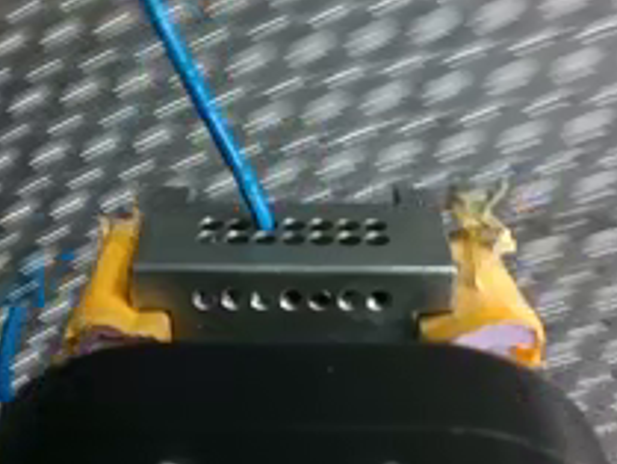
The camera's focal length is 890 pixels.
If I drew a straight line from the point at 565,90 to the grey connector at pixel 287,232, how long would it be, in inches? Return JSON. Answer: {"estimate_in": 7.3}
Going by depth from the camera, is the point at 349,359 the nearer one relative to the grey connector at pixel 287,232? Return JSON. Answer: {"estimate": true}
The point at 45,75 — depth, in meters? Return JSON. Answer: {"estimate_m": 0.316}
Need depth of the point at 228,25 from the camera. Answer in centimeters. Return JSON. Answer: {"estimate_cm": 29.9}
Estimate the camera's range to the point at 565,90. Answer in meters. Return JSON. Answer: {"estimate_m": 0.291}
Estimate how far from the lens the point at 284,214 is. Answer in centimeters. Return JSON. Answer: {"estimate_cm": 14.0}
